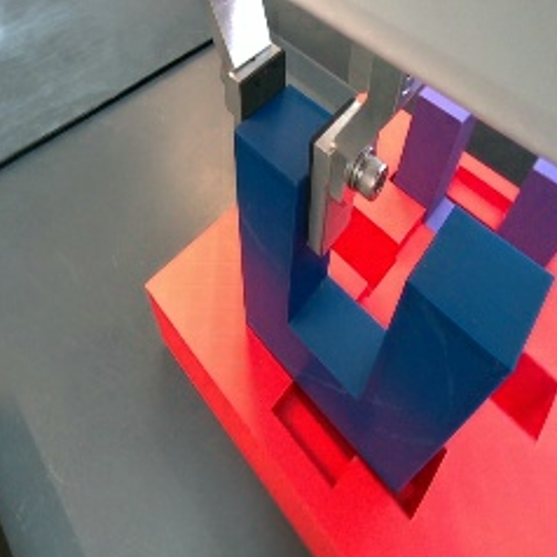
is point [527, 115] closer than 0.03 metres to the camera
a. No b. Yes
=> a
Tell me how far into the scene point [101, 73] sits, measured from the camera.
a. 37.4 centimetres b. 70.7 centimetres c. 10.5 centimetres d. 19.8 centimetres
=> a
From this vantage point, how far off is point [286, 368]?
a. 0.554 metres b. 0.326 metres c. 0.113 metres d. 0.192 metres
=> d
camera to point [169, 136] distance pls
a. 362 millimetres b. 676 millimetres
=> a
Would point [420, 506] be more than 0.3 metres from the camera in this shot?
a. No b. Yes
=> a
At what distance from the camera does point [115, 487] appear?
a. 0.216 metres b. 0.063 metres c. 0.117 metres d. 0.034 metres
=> a
